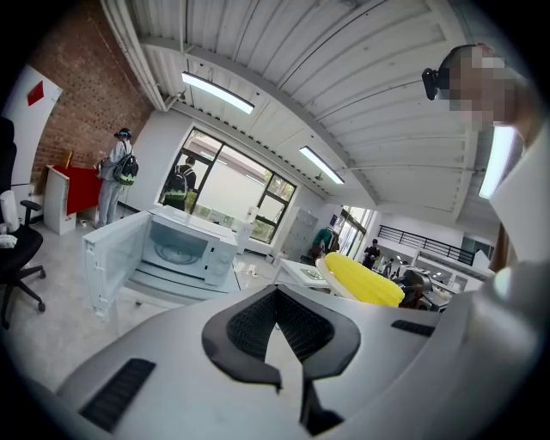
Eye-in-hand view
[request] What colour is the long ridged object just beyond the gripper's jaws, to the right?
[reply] It is bright yellow.
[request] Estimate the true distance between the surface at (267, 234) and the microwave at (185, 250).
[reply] about 3.77 metres
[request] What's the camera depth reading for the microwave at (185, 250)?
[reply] about 0.70 metres
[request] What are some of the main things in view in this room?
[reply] Microwave, office chair, people, windows, ceiling lights, brick wall
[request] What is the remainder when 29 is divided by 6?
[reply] Five
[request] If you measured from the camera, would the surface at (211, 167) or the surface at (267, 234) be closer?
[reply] the surface at (211, 167)
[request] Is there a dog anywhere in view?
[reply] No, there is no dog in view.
